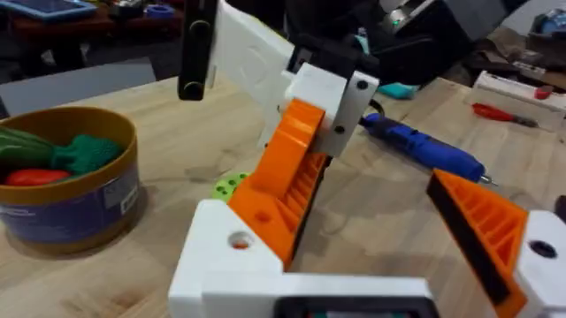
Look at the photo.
Please tell me whether the point at [190, 298] or the point at [522, 18] is farther from the camera.
The point at [522, 18] is deeper.

Please report the distance between the lens and the point at [517, 246]. (Unit: inches)
4.5 in or so.

distance camera the point at [505, 69]
(Unit: inches)
I'd estimate 50.8 in.

So how far is the point at [517, 246] from the point at [396, 137]? (Unit: inches)
My estimate is 16.2 in.

How far is the point at [396, 137] from where the picture was taken? (Unit: inches)
Roughly 19.9 in.

Can you tell me whether the point at [206, 52] or the point at [519, 239] is closer to the camera?
Looks like the point at [519, 239].

